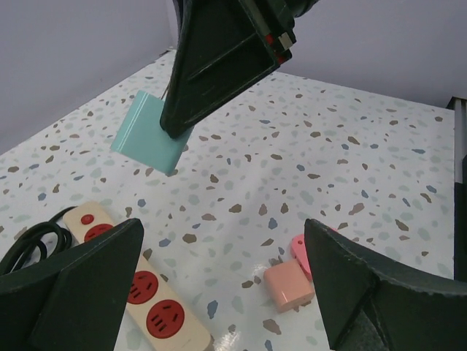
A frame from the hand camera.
<question>How far forward must the end effector still travel before its fingertips draw level with the teal plug block at (141, 139)?</question>
<answer>5.6cm</answer>
<question>Tell me how far the end effector's fingertips are from the power strip at (171, 327).</question>
<answer>17.9cm</answer>
<question>Determine whether the teal plug block at (141, 139) is positioned to the right of the gripper in the frame. Reply YES or NO.</question>
<answer>NO</answer>
